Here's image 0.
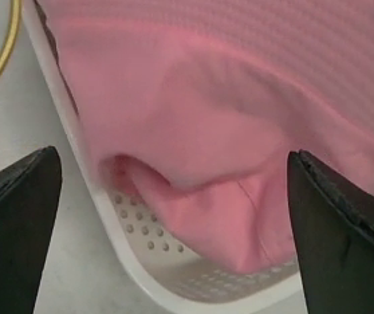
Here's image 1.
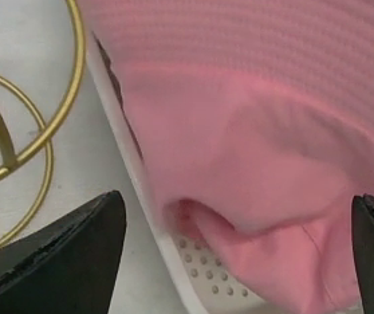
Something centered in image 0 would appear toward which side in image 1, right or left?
right

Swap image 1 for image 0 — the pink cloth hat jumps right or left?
left

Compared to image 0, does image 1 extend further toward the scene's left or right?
left

